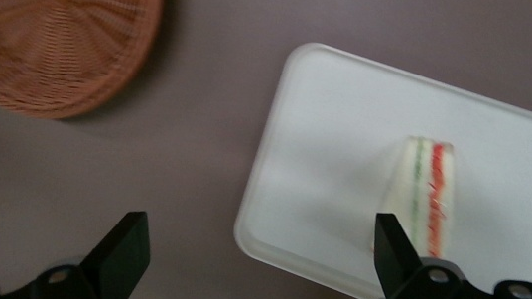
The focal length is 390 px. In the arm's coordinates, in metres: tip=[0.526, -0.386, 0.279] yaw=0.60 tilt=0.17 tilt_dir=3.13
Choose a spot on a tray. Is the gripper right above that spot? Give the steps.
Tray: pixel (340, 120)
Where the gripper would land: (317, 123)
Gap right in the picture ≈ 0.028 m
Gap up in the picture ≈ 0.004 m
Picture right, in the arm's axes = (cos(yaw), sin(yaw)) = (cos(0.60), sin(0.60)) = (0.825, 0.565)
Picture up, in the arm's axes = (-sin(yaw), cos(yaw)) = (-0.565, 0.825)
Move = gap right · picture right + gap up · picture up = 0.028 · (0.825, 0.565) + 0.004 · (-0.565, 0.825) = (0.021, 0.019) m
Goal = tip + move = (0.526, -0.386) + (0.021, 0.019) = (0.547, -0.367) m
Distance to move = √(0.021² + 0.019²) = 0.028 m
Lined up (within 0.02 m)? 0.028 ≥ 0.02, so no
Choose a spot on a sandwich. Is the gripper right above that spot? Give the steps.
Sandwich: pixel (427, 190)
Where the gripper would land: (317, 123)
Gap right in the picture ≈ 0.123 m
Gap up in the picture ≈ -0.073 m
Picture right, in the arm's axes = (cos(yaw), sin(yaw)) = (cos(0.60), sin(0.60)) = (0.825, 0.565)
Picture up, in the arm's axes = (-sin(yaw), cos(yaw)) = (-0.565, 0.825)
Move = gap right · picture right + gap up · picture up = 0.123 · (0.825, 0.565) + (-0.073) · (-0.565, 0.825) = (0.143, 0.009) m
Goal = tip + move = (0.526, -0.386) + (0.143, 0.009) = (0.669, -0.377) m
Distance to move = √(0.143² + 0.009²) = 0.143 m
Lined up (within 0.02 m)? 0.143 ≥ 0.02, so no
